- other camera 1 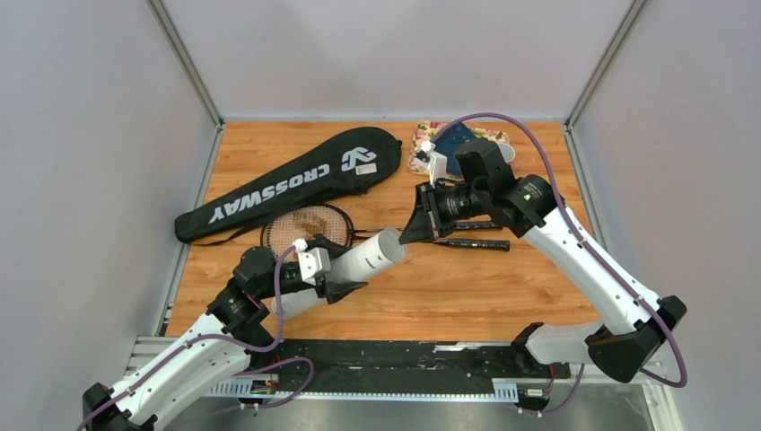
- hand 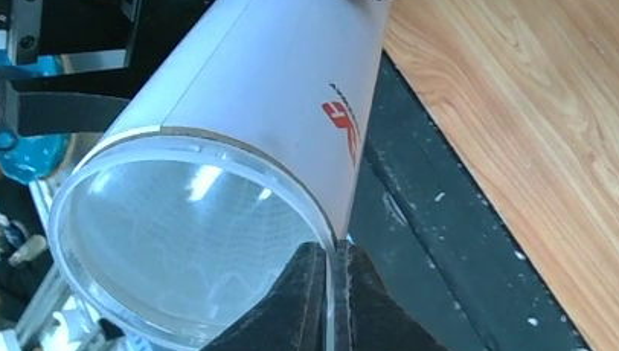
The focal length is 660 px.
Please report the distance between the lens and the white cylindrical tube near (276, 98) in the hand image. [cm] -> Approximately 15.4 centimeters
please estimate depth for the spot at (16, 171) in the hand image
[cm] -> Approximately 86.6 centimeters
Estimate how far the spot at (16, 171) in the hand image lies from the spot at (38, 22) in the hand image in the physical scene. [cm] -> Approximately 68.6 centimeters
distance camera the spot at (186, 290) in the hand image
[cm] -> Approximately 16.3 centimeters
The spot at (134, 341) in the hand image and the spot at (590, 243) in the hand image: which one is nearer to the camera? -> The spot at (590, 243) in the hand image
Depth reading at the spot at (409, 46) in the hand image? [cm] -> Approximately 47.8 centimeters
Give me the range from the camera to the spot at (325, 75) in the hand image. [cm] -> Approximately 17.3 centimeters
